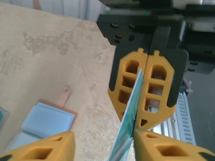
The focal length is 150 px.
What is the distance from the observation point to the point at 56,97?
388mm

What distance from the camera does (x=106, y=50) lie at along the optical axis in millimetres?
528

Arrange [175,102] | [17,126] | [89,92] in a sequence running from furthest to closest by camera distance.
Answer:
[89,92] → [17,126] → [175,102]

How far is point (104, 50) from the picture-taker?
52.9 centimetres

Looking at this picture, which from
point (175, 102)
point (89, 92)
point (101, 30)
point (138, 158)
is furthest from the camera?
point (89, 92)

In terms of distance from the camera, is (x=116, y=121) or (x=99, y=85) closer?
(x=116, y=121)

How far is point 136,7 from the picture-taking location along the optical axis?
0.117m

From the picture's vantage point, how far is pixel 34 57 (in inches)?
17.70

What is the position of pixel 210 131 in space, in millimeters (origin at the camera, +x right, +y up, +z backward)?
(276, -139, -413)

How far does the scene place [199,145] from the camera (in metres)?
0.385

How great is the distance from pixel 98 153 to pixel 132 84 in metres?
0.260

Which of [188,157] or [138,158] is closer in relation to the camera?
[188,157]

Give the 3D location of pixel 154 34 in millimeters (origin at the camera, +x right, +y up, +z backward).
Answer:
(34, 33, -110)

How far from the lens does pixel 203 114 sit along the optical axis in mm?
443

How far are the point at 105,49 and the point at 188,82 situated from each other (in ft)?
0.969

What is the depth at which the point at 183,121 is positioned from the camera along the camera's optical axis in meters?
0.417

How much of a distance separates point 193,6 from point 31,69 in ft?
1.384

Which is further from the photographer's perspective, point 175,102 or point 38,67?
point 38,67

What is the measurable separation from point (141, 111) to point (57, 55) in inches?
16.41

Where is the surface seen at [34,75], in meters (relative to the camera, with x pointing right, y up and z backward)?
(-0.205, 0.015, -0.414)

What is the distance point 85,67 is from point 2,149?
0.944 feet

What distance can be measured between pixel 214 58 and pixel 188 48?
0.023 meters

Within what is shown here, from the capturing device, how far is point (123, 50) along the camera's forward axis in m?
0.119
